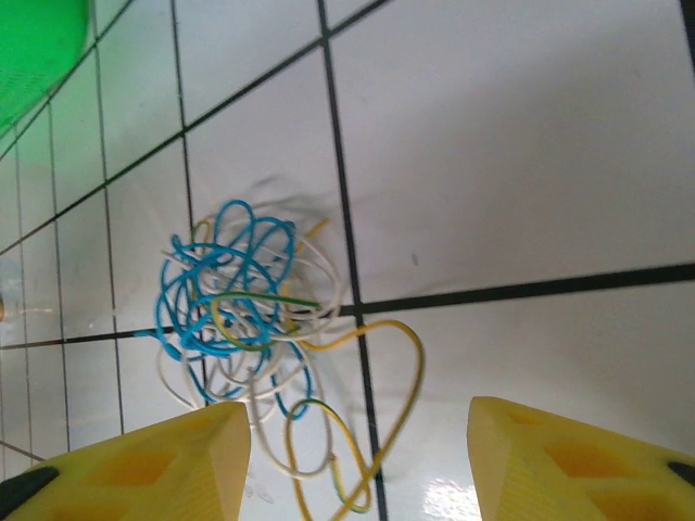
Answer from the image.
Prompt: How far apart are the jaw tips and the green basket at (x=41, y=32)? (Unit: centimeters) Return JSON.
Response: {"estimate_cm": 32.9}

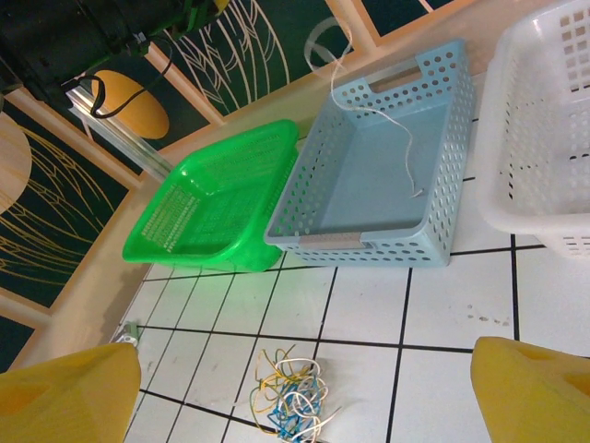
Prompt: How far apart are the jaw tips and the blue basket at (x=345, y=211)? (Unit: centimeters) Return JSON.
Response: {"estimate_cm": 42.7}

